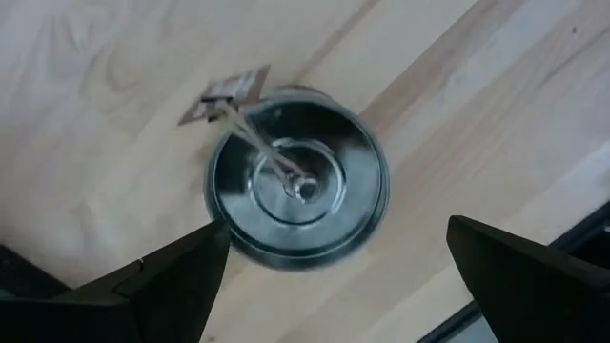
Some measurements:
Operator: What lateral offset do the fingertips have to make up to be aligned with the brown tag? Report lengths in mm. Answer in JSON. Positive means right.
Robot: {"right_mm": -54}
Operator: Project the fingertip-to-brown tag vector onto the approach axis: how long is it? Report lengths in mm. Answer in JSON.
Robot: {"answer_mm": 111}
